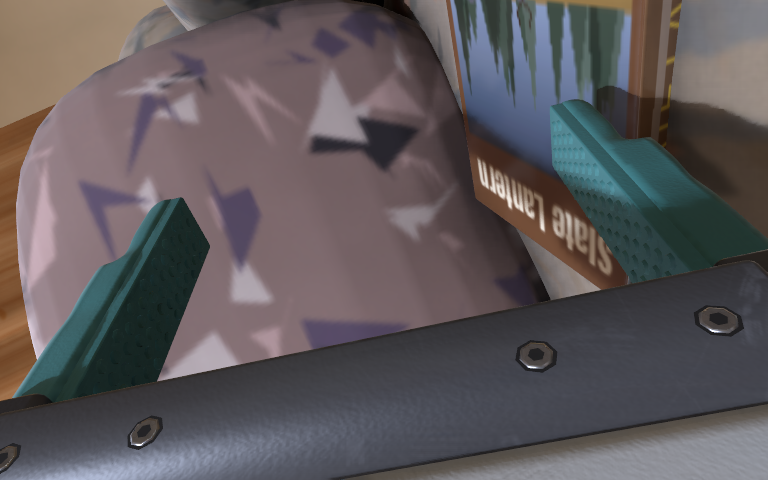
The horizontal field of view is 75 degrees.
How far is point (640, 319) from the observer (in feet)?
0.196

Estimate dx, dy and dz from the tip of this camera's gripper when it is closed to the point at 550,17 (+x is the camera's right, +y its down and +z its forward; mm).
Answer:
(60, -56, 13)

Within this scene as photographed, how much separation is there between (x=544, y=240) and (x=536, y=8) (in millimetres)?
101

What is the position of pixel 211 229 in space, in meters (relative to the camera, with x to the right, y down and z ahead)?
(-0.094, -0.006, 0.272)

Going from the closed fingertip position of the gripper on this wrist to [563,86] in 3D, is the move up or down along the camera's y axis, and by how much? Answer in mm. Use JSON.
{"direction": "up", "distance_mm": 35}

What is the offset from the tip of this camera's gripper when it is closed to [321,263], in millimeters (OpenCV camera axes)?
(-29, 31, 119)

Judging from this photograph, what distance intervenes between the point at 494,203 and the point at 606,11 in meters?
0.127

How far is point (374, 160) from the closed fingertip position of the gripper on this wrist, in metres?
0.132

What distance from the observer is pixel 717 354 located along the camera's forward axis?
0.054 metres

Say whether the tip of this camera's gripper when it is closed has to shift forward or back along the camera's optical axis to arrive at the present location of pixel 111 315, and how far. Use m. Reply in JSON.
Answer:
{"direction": "back", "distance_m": 0.041}

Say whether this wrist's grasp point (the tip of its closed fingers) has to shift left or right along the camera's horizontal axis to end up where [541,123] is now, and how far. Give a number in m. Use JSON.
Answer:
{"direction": "right", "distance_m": 0.066}

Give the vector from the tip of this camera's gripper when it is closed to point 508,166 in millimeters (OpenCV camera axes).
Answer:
(63, -16, 80)

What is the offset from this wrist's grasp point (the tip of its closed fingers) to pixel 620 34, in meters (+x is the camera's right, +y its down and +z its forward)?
(0.072, -0.040, -0.010)

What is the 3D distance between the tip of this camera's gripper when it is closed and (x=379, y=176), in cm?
12.9

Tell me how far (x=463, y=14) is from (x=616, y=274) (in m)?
0.124

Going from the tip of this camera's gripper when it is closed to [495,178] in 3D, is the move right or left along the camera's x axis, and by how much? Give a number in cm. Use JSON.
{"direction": "right", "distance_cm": 6.1}

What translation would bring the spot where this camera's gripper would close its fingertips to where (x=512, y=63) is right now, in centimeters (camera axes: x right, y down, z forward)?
(5.5, -5.1, 4.3)

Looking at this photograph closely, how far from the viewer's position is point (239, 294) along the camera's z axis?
0.887 ft

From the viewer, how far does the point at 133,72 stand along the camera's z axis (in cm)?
28.6

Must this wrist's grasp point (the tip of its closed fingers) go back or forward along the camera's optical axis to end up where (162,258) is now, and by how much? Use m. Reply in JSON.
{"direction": "back", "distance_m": 0.019}
